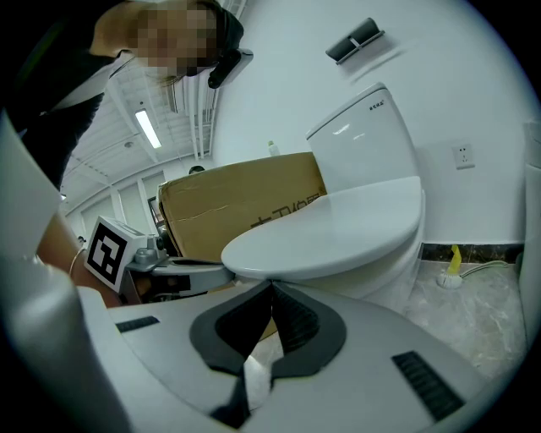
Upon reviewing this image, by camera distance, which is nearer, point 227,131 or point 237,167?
point 237,167

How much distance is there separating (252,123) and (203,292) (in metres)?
1.531

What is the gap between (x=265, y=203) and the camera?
0.424 m

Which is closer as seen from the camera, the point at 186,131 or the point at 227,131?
the point at 227,131

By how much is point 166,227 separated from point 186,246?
3.40 inches

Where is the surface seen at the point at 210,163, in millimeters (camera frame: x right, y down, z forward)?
(-1864, -1640, 3534)

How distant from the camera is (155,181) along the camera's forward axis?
299.8cm

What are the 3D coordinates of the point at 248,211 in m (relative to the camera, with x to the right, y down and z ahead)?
(-0.071, -0.016, 0.397)

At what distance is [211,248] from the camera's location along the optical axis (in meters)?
0.340

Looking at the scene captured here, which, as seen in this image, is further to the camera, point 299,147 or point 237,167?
point 299,147

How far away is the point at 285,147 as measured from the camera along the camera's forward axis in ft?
3.130

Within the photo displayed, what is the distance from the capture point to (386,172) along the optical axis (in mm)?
283

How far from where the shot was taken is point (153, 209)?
9.812ft

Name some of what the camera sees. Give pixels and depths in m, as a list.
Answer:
- tank (363,139): 0.303 m

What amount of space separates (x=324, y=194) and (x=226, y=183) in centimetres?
42.0

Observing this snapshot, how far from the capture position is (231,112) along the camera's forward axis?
148.4 cm

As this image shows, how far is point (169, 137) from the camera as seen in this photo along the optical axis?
7.630 feet

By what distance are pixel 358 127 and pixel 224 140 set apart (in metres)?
2.427
